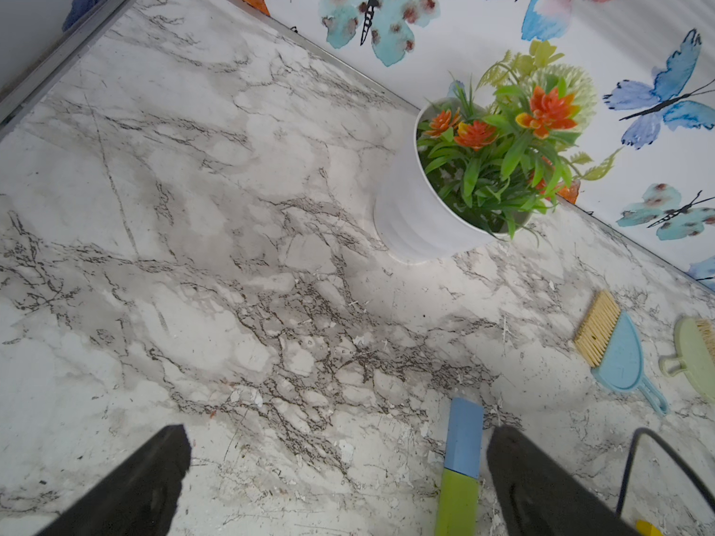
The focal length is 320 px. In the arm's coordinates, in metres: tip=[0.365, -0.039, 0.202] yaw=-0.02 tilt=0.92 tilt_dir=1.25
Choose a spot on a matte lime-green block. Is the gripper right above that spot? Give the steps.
Matte lime-green block: pixel (459, 497)
Where the gripper would land: (253, 413)
Error right in the image ≈ 0.183 m
Error up in the image ≈ -0.066 m
Image right, in the arm's axes = (cos(yaw), sin(yaw)) = (cos(-0.02), sin(-0.02)) = (1.000, -0.020)
Image up, in the arm's axes = (-sin(yaw), cos(yaw)) = (0.020, 1.000)
Move = error right · image right + error up · image up = 0.183 · (1.000, -0.020) + (-0.066) · (0.020, 1.000) = (0.182, -0.070) m
Goal = tip + move = (0.365, -0.039) + (0.182, -0.070) = (0.547, -0.109) m
Distance to move = √(0.182² + (-0.070)²) = 0.195 m
Lined up (within 0.02 m)? 0.195 ≥ 0.02, so no
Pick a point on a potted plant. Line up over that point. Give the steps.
Potted plant: pixel (483, 166)
Where the gripper would land: (253, 413)
Error right in the image ≈ 0.130 m
Error up in the image ≈ 0.156 m
Image right, in the arm's axes = (cos(yaw), sin(yaw)) = (cos(-0.02), sin(-0.02)) = (1.000, -0.020)
Image up, in the arm's axes = (-sin(yaw), cos(yaw)) = (0.020, 1.000)
Move = error right · image right + error up · image up = 0.130 · (1.000, -0.020) + 0.156 · (0.020, 1.000) = (0.133, 0.153) m
Goal = tip + move = (0.365, -0.039) + (0.133, 0.153) = (0.498, 0.114) m
Distance to move = √(0.133² + 0.153²) = 0.203 m
Lined up to begin with (within 0.02 m)? 0.203 ≥ 0.02, so no
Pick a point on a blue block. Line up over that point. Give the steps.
Blue block: pixel (465, 421)
Where the gripper would land: (253, 413)
Error right in the image ≈ 0.199 m
Error up in the image ≈ -0.010 m
Image right, in the arm's axes = (cos(yaw), sin(yaw)) = (cos(-0.02), sin(-0.02)) = (1.000, -0.020)
Image up, in the arm's axes = (-sin(yaw), cos(yaw)) = (0.020, 1.000)
Move = error right · image right + error up · image up = 0.199 · (1.000, -0.020) + (-0.010) · (0.020, 1.000) = (0.199, -0.014) m
Goal = tip + move = (0.365, -0.039) + (0.199, -0.014) = (0.564, -0.053) m
Distance to move = √(0.199² + (-0.014)²) = 0.199 m
Lined up to begin with (within 0.02 m)? 0.199 ≥ 0.02, so no
